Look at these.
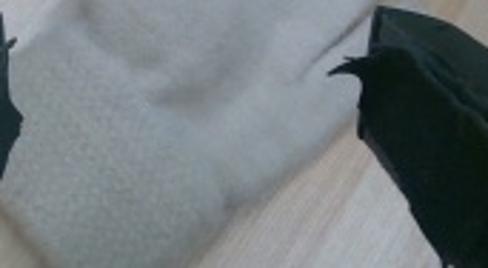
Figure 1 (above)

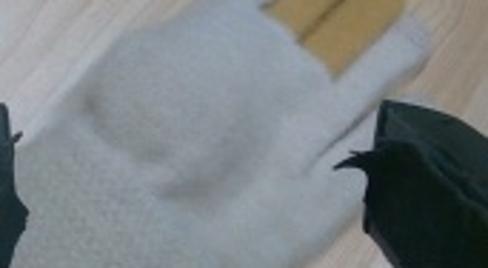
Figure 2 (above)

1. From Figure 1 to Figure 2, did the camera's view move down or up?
up
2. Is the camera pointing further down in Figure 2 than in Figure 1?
no
